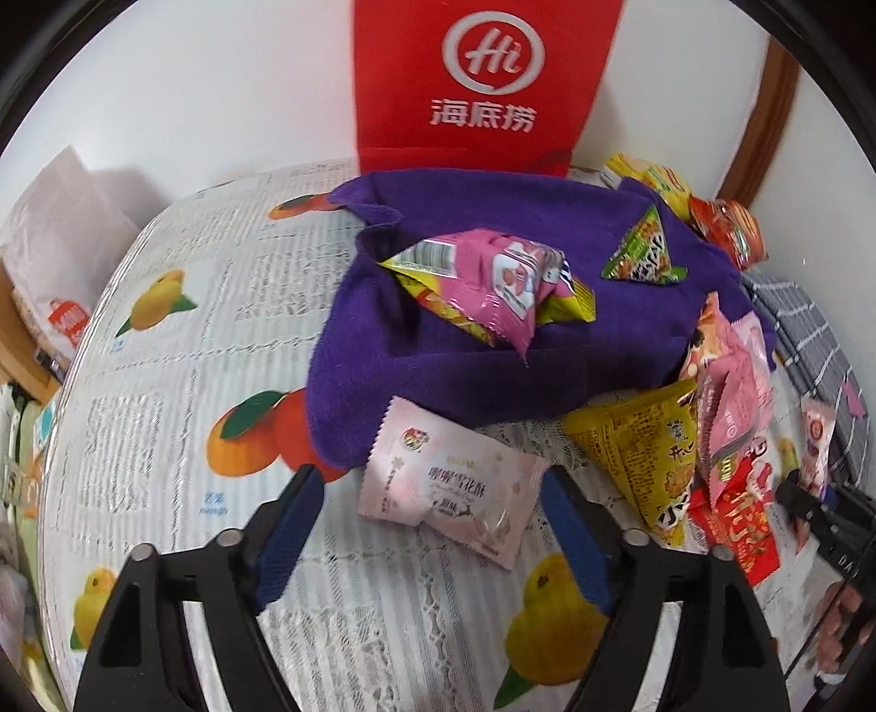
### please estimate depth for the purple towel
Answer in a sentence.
The camera is 14 cm from the purple towel.

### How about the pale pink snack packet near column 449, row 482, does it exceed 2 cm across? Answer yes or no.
Yes

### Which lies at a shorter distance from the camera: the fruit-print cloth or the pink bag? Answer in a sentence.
Pretty sure it's the pink bag.

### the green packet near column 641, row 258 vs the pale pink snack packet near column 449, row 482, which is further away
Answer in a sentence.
The green packet is farther.

